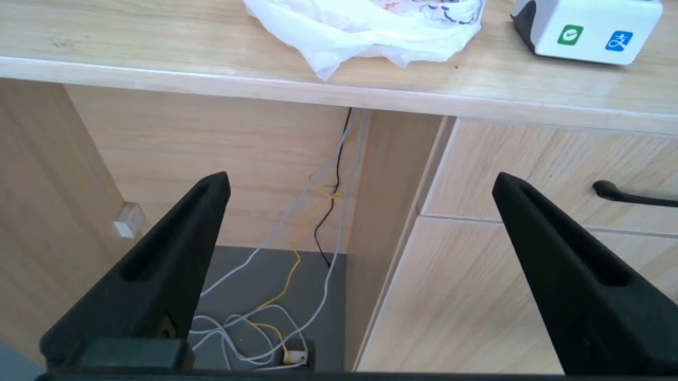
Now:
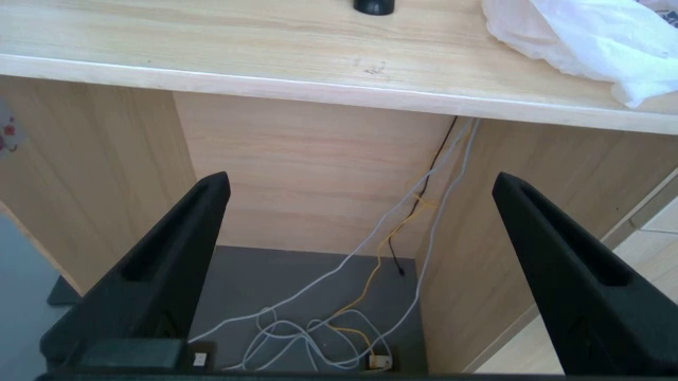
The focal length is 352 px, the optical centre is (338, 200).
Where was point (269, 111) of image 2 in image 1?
[164, 102]
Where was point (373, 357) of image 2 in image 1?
[287, 352]
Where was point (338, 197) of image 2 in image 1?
[254, 190]
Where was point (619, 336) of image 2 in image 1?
on the gripper
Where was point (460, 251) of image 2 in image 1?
[360, 245]
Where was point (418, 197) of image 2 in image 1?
[334, 190]
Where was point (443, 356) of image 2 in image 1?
[349, 352]
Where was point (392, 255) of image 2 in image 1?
[318, 250]
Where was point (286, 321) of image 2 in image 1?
[204, 316]
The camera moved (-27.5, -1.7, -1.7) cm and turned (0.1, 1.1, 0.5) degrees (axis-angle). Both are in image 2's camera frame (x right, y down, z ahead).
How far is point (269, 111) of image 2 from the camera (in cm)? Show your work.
Same point in image 1: (164, 102)
Lens distortion: small
With the camera's turn undone = (164, 102) rotated by (-0.1, -1.1, -0.5) degrees = (155, 103)
Parallax in x = 155 − 269 = -114 px
Pixels from centre = 155 − 338 = -183 px
Depth = (focal length × move right − pixels from centre × move ahead) / parallax = (352 × (-27.5) − (-183) × (-1.7)) / (-114) = (-9680 − 311.1) / (-114) = -9991.1 / (-114) = 87.6 cm
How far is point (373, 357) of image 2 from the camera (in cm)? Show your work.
Same point in image 1: (287, 352)
Lens distortion: small
With the camera's turn undone = (287, 352) rotated by (-0.1, -1.1, -0.5) degrees = (281, 354)
Parallax in x = 281 − 373 = -92 px
Pixels from centre = 281 − 338 = -57 px
Depth = (focal length × move right − pixels from centre × move ahead) / parallax = (352 × (-27.5) − (-57) × (-1.7)) / (-92) = (-9680 − 96.9) / (-92) = -9776.9 / (-92) = 106.3 cm
